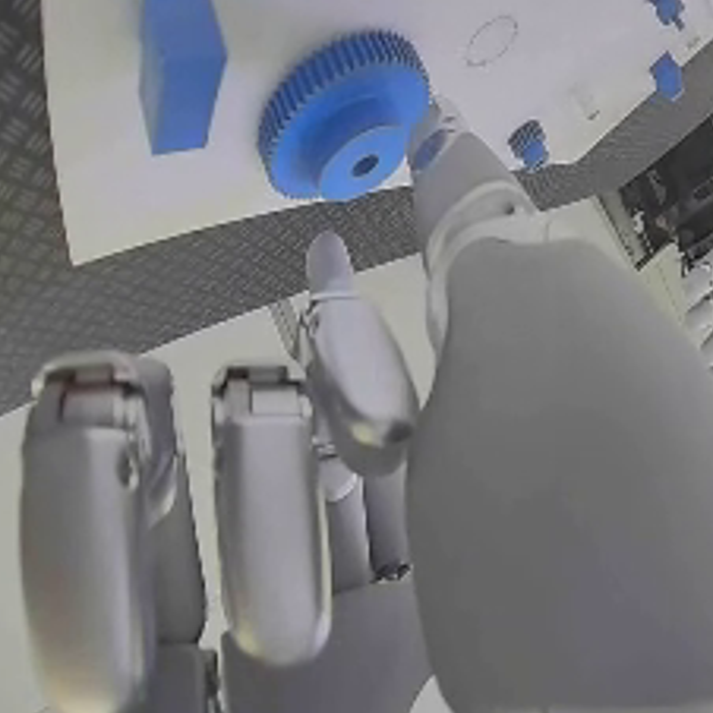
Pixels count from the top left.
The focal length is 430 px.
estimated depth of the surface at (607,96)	23 centimetres
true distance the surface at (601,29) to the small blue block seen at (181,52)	19 centimetres
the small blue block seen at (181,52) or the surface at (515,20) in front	the small blue block seen at (181,52)
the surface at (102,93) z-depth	9 centimetres
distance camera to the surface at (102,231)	13 centimetres
